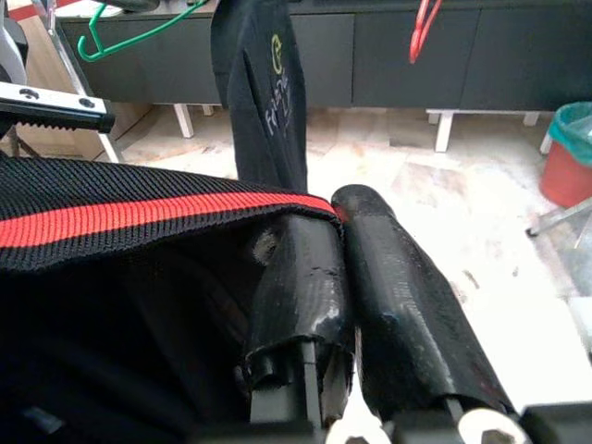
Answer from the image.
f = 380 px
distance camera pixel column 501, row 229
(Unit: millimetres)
~1084 mm
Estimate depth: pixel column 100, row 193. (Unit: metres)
~0.078 m
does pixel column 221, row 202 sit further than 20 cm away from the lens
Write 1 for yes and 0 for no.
0
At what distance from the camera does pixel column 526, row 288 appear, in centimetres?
~93.2 cm
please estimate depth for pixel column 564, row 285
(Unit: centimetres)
~92.9 cm
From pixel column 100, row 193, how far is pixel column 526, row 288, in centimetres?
~107.0 cm
